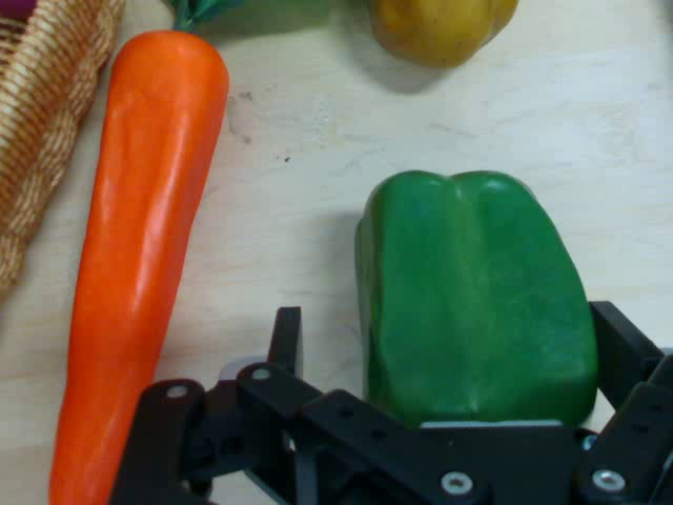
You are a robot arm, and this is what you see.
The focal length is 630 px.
Measure how far the point at (131, 53) and the point at (240, 459) are from each other. Report lengths in centimeters.
About 15.5 centimetres, straight-line.

Measure how far the point at (170, 167) and the point at (68, 69) are from each other. Report lengths in centimeters.
About 4.8 centimetres, straight-line.

Measure how far the point at (7, 355) and the point at (619, 103) are from each other. Report lengths in centimeters.
About 25.2 centimetres, straight-line.

Where along the depth axis is the point at (312, 413), counting from the camera? Report lengths in centimeters.
About 11.4 centimetres from the camera.

Is it more than 45 centimetres from the camera to the point at (170, 167)? (Y/N)
N.

